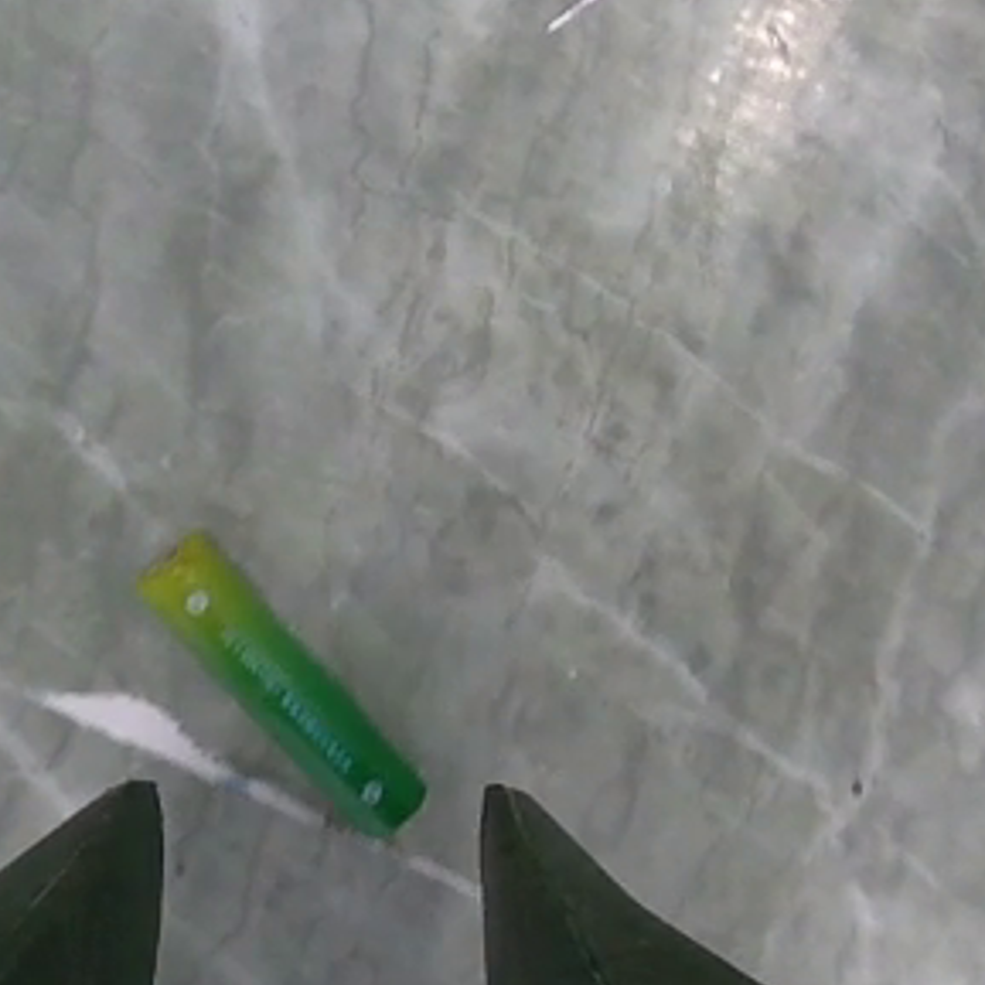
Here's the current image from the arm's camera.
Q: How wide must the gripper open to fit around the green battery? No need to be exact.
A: 1 cm.
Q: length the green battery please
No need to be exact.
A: 4 cm.
